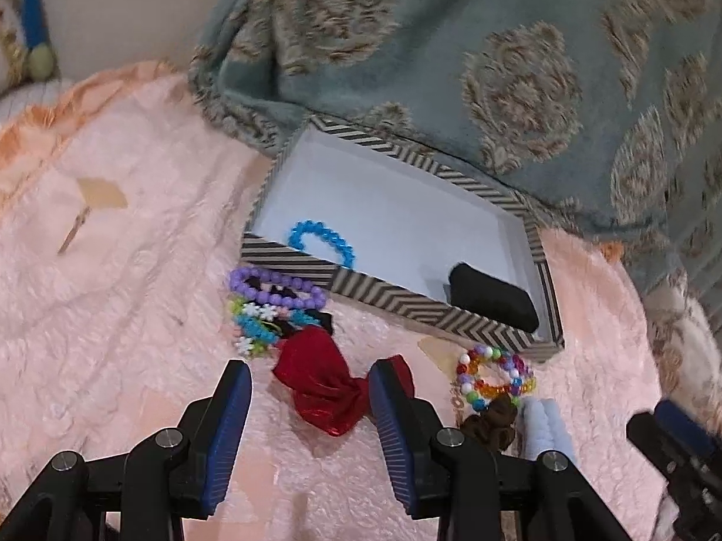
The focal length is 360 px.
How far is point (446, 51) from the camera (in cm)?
39.6
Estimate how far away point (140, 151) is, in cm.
35.5
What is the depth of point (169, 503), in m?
0.056
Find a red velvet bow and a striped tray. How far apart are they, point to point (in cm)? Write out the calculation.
Red velvet bow: at (332, 400), depth ~ 21.9 cm
Striped tray: at (465, 326), depth ~ 29.6 cm
Gap in the image plane ~ 12.8 cm
Depth gap = 29.6 - 21.9 = 7.7 cm
Total distance = sqrt(gap in the image plane**2 + depth gap**2) = sqrt(12.8**2 + 7.7**2) = 14.9 cm
